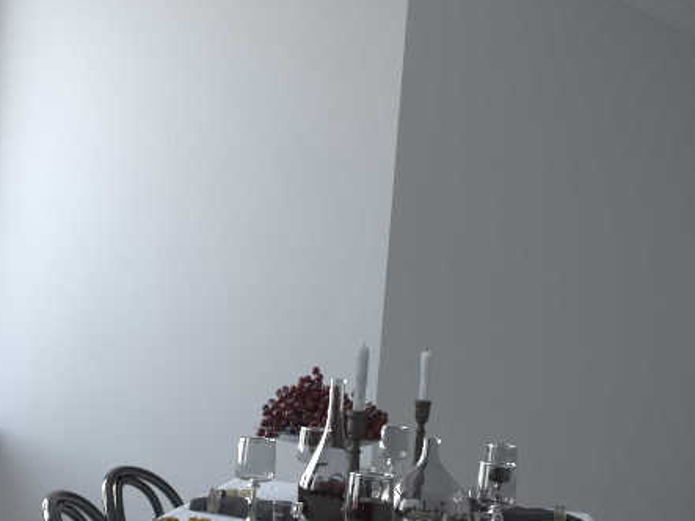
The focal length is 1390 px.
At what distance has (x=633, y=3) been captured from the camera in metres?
7.44

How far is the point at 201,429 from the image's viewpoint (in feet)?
18.6

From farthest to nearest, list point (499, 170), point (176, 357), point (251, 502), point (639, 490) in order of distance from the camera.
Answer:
point (639, 490) → point (499, 170) → point (176, 357) → point (251, 502)

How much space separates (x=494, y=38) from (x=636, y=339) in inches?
80.2

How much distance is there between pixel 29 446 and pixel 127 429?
0.40m

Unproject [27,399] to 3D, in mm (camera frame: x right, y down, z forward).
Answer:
(-1285, 558, 5513)

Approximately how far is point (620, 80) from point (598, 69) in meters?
0.24

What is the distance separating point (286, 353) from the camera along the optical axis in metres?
5.76

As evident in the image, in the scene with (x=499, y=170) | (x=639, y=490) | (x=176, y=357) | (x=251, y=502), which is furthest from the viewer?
(x=639, y=490)

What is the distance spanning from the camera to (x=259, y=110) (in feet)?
18.9

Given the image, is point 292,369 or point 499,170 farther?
point 499,170

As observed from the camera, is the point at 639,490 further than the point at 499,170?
Yes

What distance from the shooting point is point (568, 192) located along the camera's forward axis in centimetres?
701

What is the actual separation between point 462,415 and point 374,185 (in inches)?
46.6

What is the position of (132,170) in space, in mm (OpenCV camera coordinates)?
(-880, -369, 5647)

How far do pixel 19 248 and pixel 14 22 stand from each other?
3.01 ft

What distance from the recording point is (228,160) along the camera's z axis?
18.8 feet

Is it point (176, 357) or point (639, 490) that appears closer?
point (176, 357)

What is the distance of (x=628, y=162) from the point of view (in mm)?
7482

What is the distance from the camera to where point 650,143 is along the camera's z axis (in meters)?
7.67

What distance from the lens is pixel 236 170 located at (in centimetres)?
574

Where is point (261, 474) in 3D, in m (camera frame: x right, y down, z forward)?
(-0.19, 0.46, 2.99)

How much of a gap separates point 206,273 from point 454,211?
1.22 m
